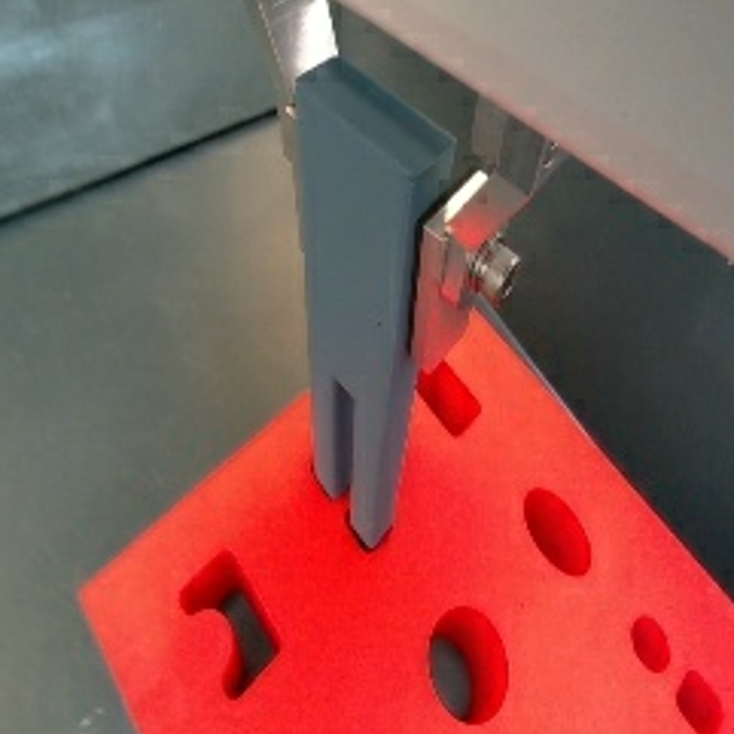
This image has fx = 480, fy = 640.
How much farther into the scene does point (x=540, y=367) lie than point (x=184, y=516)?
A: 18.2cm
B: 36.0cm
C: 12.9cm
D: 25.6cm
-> C: 12.9cm
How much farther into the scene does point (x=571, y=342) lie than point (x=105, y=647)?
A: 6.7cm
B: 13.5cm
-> B: 13.5cm
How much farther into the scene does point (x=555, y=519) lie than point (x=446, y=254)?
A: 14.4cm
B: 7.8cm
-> A: 14.4cm
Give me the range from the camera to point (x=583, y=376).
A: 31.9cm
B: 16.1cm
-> A: 31.9cm
